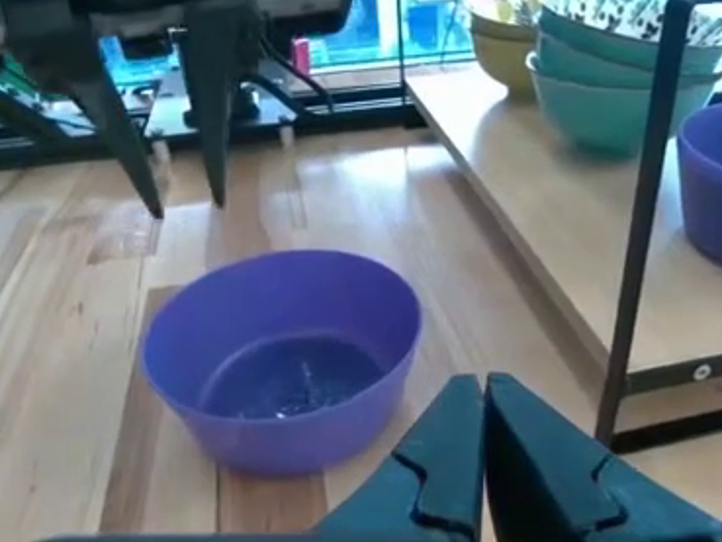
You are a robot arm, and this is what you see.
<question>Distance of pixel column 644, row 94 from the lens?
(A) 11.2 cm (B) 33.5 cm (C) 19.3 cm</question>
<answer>(B)</answer>
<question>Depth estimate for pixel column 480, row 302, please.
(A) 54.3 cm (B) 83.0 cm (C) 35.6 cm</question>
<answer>(C)</answer>
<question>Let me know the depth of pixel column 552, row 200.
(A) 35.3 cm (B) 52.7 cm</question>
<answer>(A)</answer>
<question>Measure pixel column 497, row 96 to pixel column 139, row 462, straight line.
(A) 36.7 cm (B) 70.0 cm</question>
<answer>(A)</answer>
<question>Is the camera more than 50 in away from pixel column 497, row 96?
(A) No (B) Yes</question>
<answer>(A)</answer>
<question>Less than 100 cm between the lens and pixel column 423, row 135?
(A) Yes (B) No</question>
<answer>(A)</answer>
